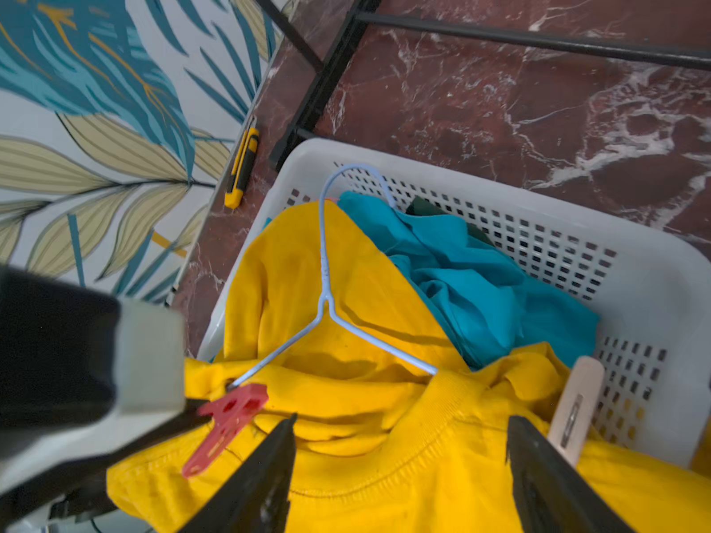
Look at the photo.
The side of the image the yellow t-shirt @ (x=400, y=435) must move toward to reach the white basket @ (x=652, y=287) is the right.
Gripper direction (vertical, image) to get away from the yellow t-shirt @ (x=400, y=435): up.
The way the yellow t-shirt @ (x=400, y=435) must go, vertically in the frame, to land at the white basket @ (x=652, y=287) is up.
